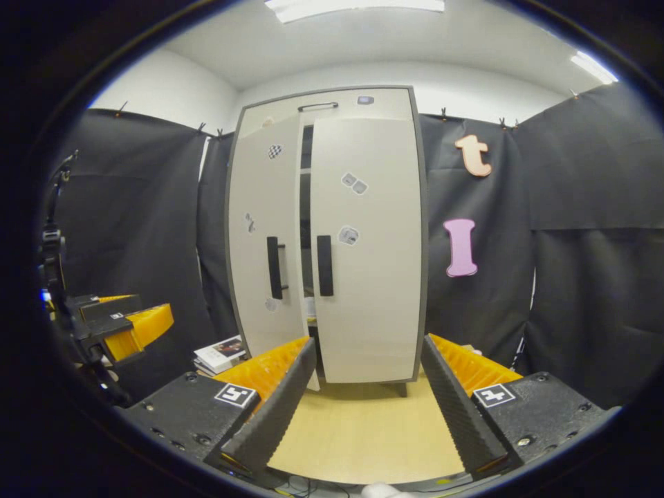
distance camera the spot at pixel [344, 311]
19.3in
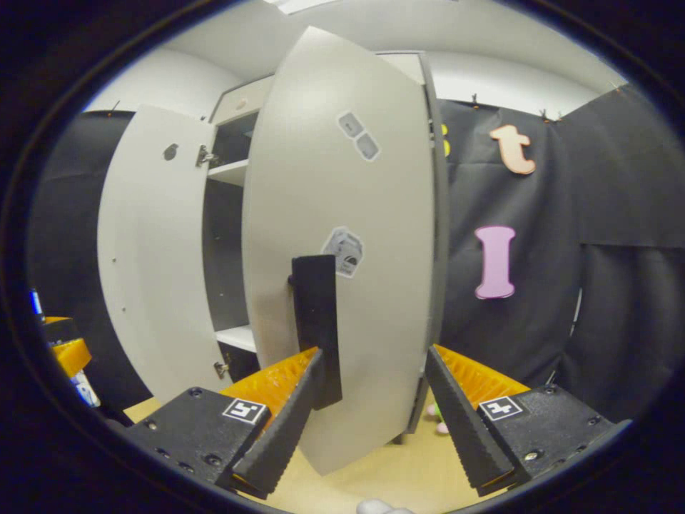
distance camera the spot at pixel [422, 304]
12.2in
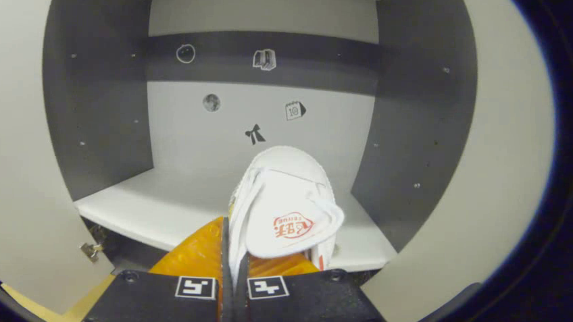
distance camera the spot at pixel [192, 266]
3.3in
